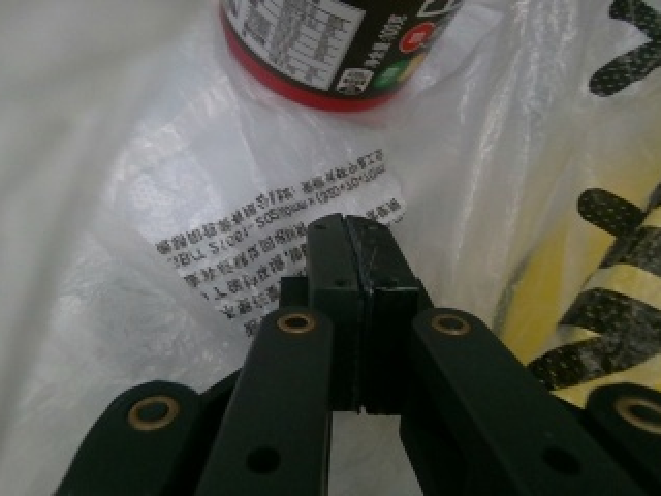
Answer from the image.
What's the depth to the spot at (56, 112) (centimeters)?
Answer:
Approximately 11.1 cm
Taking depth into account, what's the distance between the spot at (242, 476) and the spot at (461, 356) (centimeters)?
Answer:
Approximately 3.5 cm
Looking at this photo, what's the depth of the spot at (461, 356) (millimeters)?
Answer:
Approximately 66 mm
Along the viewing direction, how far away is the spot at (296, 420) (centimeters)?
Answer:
Approximately 5.4 cm
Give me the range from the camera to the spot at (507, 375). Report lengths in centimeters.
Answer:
Approximately 6.2 cm
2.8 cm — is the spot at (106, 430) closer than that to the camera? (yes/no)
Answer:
No
